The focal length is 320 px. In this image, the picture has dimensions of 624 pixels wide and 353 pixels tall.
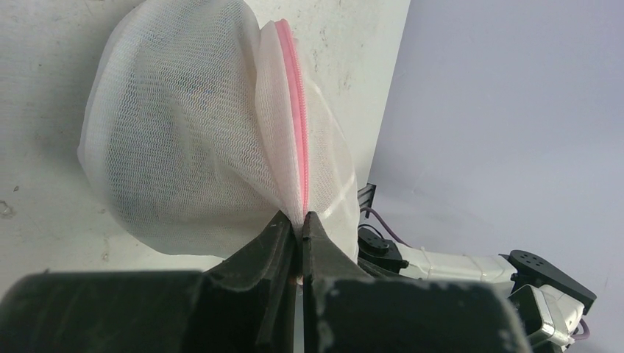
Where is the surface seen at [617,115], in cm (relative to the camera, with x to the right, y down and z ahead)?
(56.4, -11.9, 57.9)

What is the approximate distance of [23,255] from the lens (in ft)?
0.59

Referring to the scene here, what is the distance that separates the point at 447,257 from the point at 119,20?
0.53 metres

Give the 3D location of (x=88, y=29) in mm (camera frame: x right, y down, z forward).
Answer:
(-123, -84, 175)

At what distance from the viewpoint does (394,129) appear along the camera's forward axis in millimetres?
779

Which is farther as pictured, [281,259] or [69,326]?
[281,259]

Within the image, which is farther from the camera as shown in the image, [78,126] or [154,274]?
[78,126]

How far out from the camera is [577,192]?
627 millimetres

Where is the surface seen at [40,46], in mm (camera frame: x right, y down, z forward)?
(-137, -68, 159)

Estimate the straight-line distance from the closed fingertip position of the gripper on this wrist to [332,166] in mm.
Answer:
32

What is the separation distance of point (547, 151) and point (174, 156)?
28.89 inches

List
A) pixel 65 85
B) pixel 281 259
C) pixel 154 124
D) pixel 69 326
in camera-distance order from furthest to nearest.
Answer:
pixel 65 85
pixel 154 124
pixel 281 259
pixel 69 326

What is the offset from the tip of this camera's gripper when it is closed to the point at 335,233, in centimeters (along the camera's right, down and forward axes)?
(1.8, 1.0, 1.5)

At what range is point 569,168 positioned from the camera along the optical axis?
0.62 meters

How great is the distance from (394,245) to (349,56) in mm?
306

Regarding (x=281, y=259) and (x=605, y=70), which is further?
(x=605, y=70)

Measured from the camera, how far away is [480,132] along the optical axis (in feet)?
2.27

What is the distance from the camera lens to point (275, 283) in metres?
0.08

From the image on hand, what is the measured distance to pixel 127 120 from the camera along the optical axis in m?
0.15

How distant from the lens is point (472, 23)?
664mm

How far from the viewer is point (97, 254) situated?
0.716 feet

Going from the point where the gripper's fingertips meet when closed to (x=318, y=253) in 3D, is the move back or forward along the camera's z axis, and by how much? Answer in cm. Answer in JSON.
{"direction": "back", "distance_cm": 5.8}

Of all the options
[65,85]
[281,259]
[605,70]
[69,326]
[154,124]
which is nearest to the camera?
[69,326]

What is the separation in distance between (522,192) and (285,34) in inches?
27.70

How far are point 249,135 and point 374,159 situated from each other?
70.2 centimetres

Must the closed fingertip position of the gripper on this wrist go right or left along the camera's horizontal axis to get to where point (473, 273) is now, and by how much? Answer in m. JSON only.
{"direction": "right", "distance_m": 0.259}

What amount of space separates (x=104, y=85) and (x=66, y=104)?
2.02 inches
